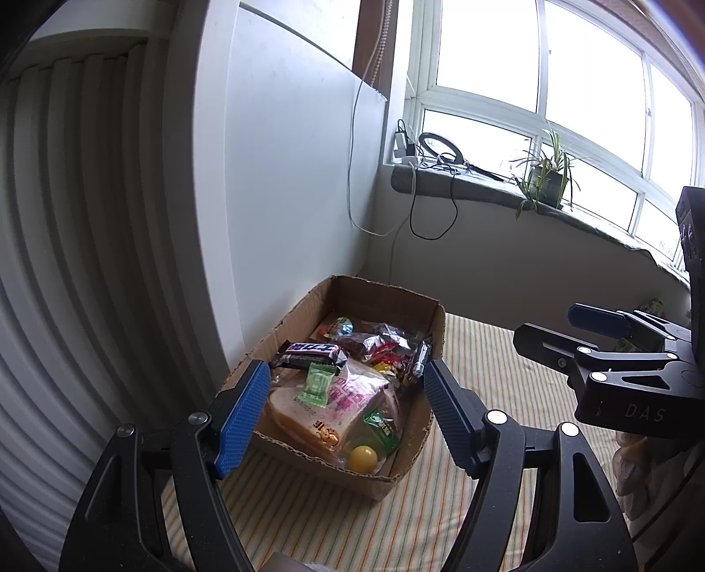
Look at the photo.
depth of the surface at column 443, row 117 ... 1178 millimetres.
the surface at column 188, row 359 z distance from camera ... 291 millimetres.
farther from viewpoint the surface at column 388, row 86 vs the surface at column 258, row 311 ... The surface at column 388, row 86.
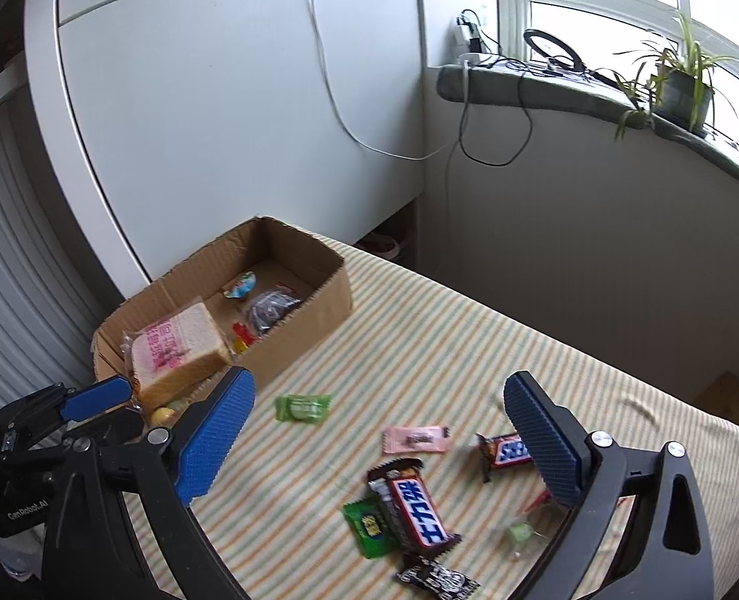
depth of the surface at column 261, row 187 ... 400 millimetres.
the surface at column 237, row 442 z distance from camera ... 228 millimetres.
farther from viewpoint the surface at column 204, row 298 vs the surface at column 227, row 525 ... The surface at column 204, row 298.
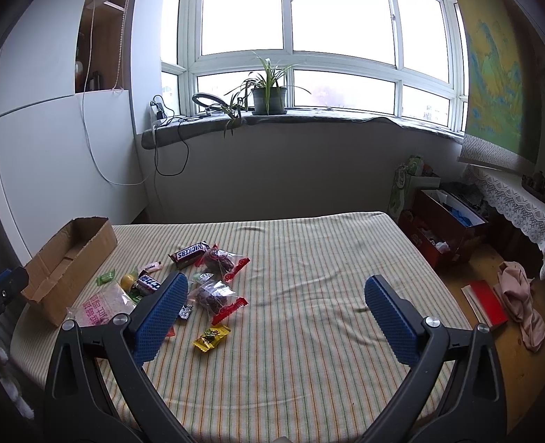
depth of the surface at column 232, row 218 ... 888 millimetres.
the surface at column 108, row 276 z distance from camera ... 301 millimetres.
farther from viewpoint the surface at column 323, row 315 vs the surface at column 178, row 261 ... The surface at column 178, row 261.
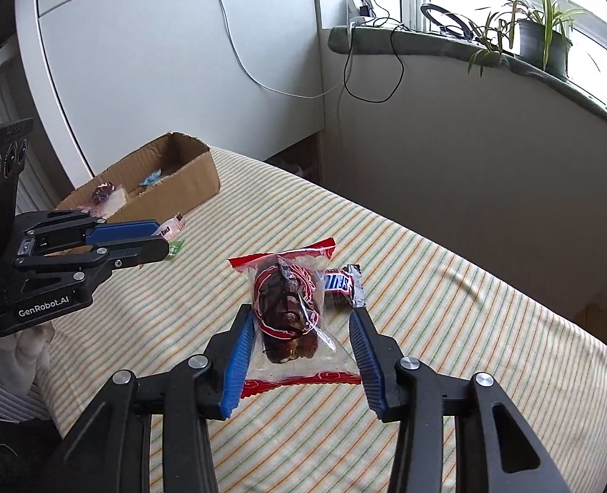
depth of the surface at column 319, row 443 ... 141 millimetres.
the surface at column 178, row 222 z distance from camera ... 179 millimetres.
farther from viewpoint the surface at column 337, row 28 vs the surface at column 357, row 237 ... The surface at column 337, row 28.
